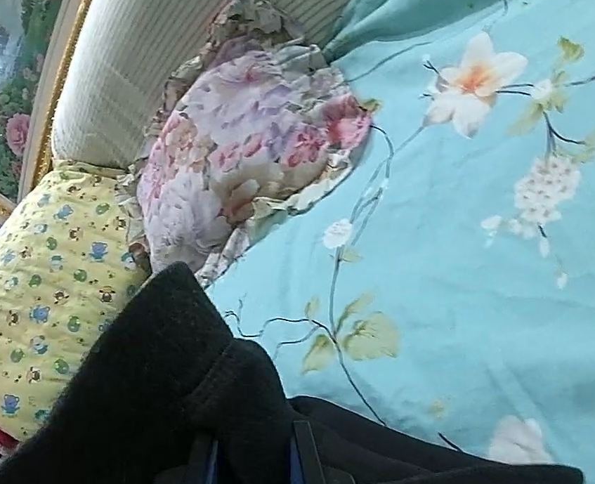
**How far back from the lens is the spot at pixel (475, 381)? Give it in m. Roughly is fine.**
0.16 meters

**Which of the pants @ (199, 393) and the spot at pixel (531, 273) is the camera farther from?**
the spot at pixel (531, 273)

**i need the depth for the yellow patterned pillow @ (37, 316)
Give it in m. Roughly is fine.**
0.64 meters

